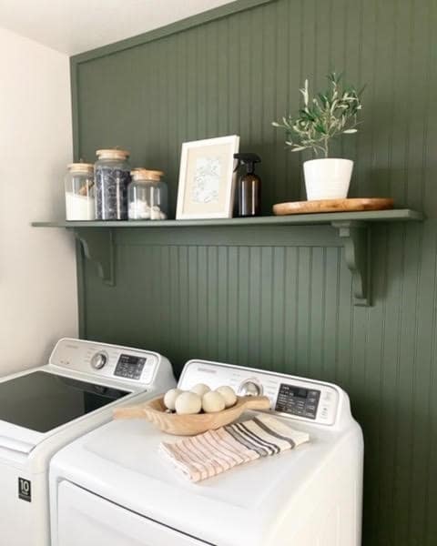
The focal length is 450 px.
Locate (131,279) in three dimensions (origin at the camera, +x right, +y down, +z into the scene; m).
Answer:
(-0.39, 0.03, 2.01)

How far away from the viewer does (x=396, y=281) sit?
1408 millimetres

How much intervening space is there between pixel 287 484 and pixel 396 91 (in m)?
1.16

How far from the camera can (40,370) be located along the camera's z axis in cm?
192

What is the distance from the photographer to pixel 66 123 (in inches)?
82.6

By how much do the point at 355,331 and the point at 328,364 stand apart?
15 centimetres

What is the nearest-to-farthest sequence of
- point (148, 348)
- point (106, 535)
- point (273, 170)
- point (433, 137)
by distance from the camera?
point (106, 535), point (433, 137), point (273, 170), point (148, 348)

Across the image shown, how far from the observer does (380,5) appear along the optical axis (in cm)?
137

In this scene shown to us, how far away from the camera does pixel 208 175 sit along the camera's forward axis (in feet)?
5.15

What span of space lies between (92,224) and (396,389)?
1.23 metres

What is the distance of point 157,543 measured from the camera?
0.98 meters

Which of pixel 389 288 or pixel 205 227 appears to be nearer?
pixel 389 288

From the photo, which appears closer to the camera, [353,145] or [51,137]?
[353,145]

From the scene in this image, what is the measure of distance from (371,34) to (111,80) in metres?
1.12

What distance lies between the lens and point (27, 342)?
1979 millimetres

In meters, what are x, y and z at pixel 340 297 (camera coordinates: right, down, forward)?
(0.41, 0.08, 1.51)

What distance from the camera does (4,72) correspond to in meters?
1.83

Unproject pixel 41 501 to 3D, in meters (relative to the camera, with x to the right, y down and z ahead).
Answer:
(-0.48, 0.63, 1.23)

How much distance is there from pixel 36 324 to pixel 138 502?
1.21 m

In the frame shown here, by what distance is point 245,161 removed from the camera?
1.50 metres

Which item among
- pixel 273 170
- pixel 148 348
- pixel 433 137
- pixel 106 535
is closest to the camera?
pixel 106 535

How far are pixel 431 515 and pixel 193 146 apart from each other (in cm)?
143

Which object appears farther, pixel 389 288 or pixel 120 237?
pixel 120 237
